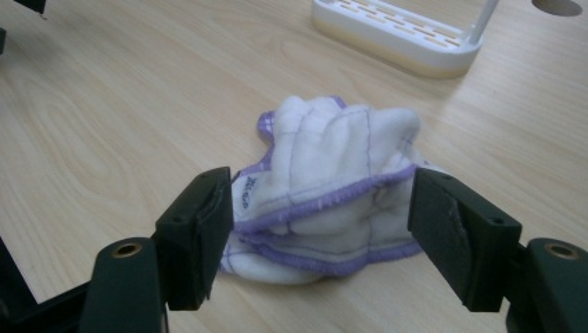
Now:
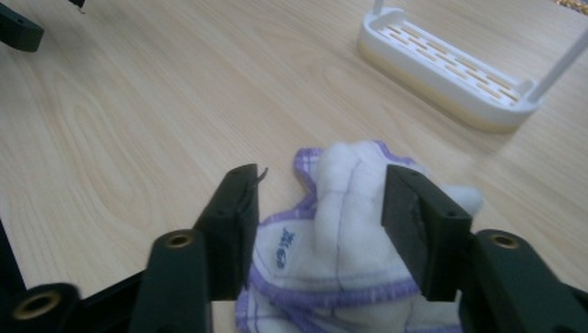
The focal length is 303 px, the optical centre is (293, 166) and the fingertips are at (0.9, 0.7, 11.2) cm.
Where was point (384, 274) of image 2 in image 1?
[329, 184]
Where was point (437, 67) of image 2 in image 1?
[386, 27]
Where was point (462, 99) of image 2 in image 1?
[410, 51]
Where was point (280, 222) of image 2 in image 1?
[246, 175]
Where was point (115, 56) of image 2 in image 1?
[81, 56]
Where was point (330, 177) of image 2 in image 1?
[283, 122]
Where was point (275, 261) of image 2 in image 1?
[241, 204]
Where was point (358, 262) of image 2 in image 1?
[307, 181]
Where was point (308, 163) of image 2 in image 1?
[270, 124]
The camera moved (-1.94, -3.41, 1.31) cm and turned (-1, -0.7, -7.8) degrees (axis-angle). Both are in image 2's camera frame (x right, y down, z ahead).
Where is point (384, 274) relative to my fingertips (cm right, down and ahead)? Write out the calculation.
In image 1: (329, 184)
Lens distortion: small
Without the rotation = (329, 184) rotated by (1, 0.7, 7.8) degrees = (330, 184)
Shift in y = 184 − 274 = -90 px
Pixels from centre = 184 − 166 = 18 px
Depth = (focal length × move down − pixels from centre × move ahead) ÷ shift = (303 × (-3.41) − 18 × 1.31) ÷ (-90) = (-1033.23 − 23.58) ÷ (-90) = -1056.81 ÷ (-90) = 11.7 cm
Right of the camera = (x − centre x) × depth ÷ focal length = (384 − 293) × 11.7 ÷ 303 = 3.5 cm
Down from the camera = (y − centre y) × depth ÷ focal length = (274 − 166) × 11.7 ÷ 303 = 4.2 cm
From the fingertips = (right, down, depth) − fingertips = (3.5, 4.2, 11.7) − (0.9, 0.7, 11.2) = (2.6, 3.5, 0.5) cm
Would closing now pinch that exact spot? no
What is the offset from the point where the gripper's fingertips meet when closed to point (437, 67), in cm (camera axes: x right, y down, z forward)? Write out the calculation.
In image 1: (386, 27)
Lens distortion: small
Without the rotation = (386, 27) rotated by (1, 0.7, 7.8) degrees = (409, 34)
Shift in y = 34 − 67 = -33 px
Pixels from centre = 34 − 166 = -132 px
Depth = (focal length × move down − pixels from centre × move ahead) ÷ shift = (303 × (-3.41) − (-132) × 1.31) ÷ (-33) = (-1033.23 − (-172.92)) ÷ (-33) = -860.31 ÷ (-33) = 26.1 cm
Right of the camera ≈ 12.5 cm
Down from the camera ≈ -8.6 cm
From the fingertips = (right, down, depth) − fingertips = (12.5, -8.6, 26.1) − (0.9, 0.7, 11.2) = (11.6, -9.3, 14.9) cm
Would closing now pinch that exact spot? no
